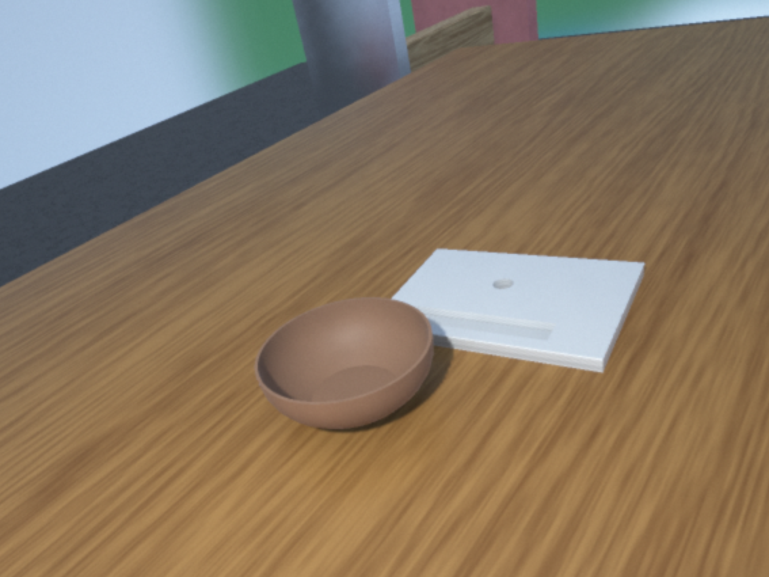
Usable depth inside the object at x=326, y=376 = 33 mm
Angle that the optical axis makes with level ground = 29°
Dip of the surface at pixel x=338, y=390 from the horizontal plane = 0°
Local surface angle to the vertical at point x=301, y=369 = 48°
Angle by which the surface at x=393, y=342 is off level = 45°
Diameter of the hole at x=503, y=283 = 14 mm
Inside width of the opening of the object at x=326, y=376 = 94 mm
